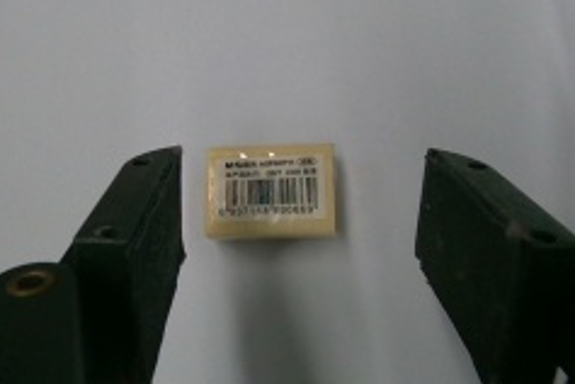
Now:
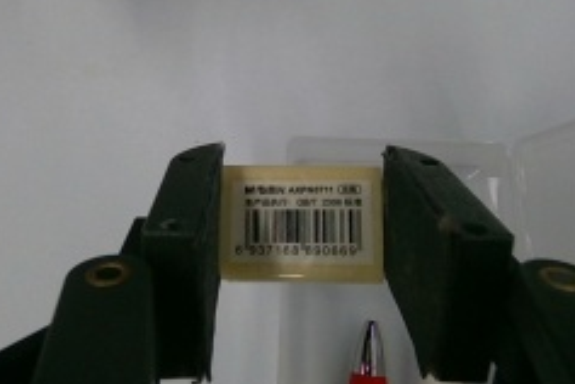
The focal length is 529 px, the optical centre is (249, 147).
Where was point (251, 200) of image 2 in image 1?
moved
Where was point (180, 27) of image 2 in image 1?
out of view
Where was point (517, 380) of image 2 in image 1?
on the gripper
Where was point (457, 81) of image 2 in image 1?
out of view
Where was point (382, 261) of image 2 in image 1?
on the gripper
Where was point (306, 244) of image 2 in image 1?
moved
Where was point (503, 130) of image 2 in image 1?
out of view
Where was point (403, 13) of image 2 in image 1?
out of view
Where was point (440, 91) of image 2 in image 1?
out of view
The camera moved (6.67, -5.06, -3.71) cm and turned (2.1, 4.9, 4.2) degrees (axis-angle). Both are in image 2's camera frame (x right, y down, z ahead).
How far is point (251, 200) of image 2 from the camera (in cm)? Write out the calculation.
Same point in image 1: it moved, so can't triangulate
Depth ~ 9.0 cm
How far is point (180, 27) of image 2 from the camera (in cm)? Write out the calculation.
Same point in image 1: out of view, so can't triangulate
Depth ~ 21.4 cm
